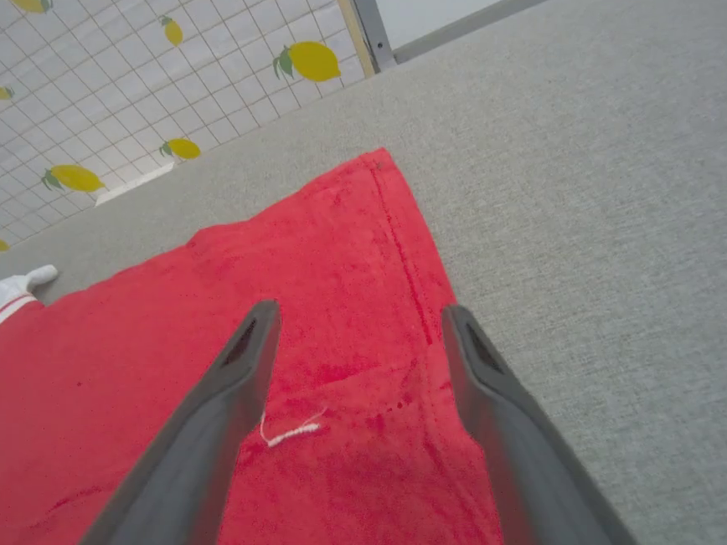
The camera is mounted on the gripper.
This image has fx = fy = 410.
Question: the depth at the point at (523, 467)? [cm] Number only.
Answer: 6.8

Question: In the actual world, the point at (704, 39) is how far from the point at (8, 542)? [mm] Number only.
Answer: 464

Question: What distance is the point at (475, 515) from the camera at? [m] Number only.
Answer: 0.128

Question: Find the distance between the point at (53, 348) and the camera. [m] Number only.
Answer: 0.262

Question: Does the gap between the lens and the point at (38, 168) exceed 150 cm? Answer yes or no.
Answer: No.

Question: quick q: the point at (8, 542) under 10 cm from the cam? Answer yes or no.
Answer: No.

